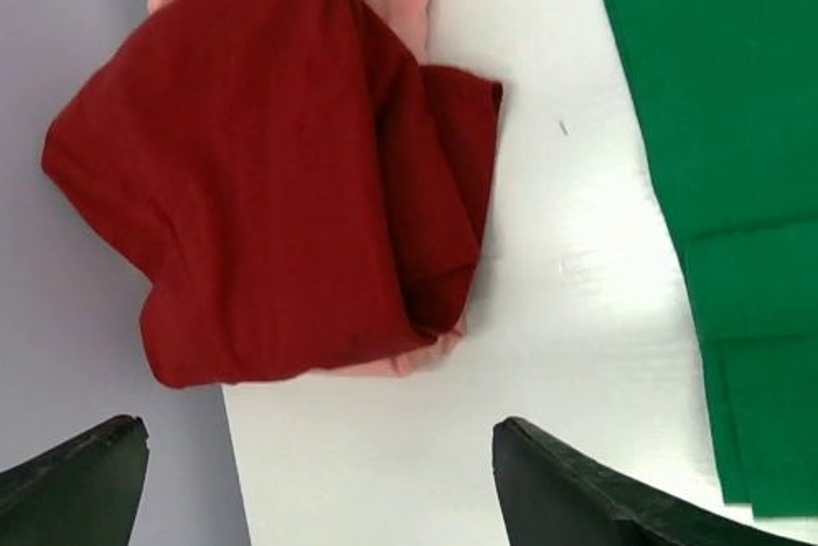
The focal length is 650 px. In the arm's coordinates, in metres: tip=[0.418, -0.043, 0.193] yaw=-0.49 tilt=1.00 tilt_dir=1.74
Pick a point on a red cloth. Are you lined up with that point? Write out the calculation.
Red cloth: at (266, 154)
Spot straight below the gripper: (611, 341)
Error right in the image ≈ -0.148 m
Error up in the image ≈ 0.086 m
Image right, in the arm's axes = (cos(yaw), sin(yaw)) = (cos(-0.49), sin(-0.49)) = (0.882, -0.471)
Image up, in the arm's axes = (-sin(yaw), cos(yaw)) = (0.471, 0.882)
Move = error right * image right + error up * image up = -0.148 * (0.882, -0.471) + 0.086 * (0.471, 0.882) = (-0.090, 0.146) m
Goal = tip + move = (0.418, -0.043) + (-0.090, 0.146) = (0.328, 0.103) m
Length of the move = sqrt((-0.090)^2 + 0.146^2) = 0.172 m
Lined up (within 0.02 m)? 0.172 >= 0.02, so no
